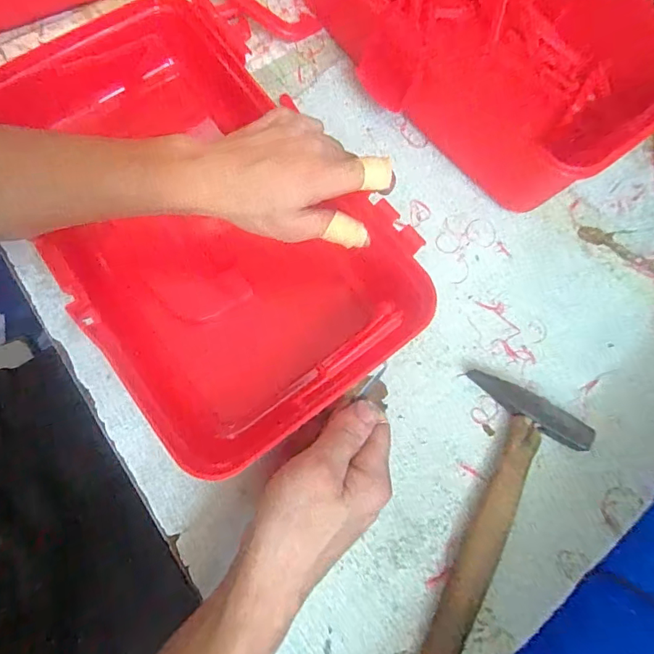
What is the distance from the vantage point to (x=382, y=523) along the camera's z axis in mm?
352

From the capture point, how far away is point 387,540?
34.9cm

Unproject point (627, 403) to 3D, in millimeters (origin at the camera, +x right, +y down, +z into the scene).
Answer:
(227, 53, 390)

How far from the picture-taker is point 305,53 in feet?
1.408

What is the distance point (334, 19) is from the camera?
440mm

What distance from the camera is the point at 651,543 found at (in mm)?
401

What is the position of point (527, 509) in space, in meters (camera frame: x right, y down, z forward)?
(0.140, 0.125, 0.367)

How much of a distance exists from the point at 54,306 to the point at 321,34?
0.370 metres

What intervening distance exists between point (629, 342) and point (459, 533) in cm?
20.7

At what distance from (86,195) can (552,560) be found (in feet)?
1.309

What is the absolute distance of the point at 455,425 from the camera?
37.2 cm

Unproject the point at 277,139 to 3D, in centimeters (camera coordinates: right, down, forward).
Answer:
(-3.4, -12.7, 28.7)

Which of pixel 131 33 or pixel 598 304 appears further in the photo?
pixel 598 304

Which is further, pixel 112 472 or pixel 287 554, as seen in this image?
pixel 112 472

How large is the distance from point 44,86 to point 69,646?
1.435 feet

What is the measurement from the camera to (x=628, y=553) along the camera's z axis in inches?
15.93

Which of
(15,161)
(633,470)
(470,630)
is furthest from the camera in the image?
(633,470)

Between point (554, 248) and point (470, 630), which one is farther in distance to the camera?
point (554, 248)

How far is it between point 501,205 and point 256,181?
0.239 m

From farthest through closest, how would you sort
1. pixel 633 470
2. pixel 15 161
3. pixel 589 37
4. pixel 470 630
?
pixel 589 37 > pixel 633 470 > pixel 470 630 > pixel 15 161

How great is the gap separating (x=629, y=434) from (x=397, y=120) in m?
0.321

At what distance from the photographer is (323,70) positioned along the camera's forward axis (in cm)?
42.7

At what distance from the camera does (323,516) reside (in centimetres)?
26.4
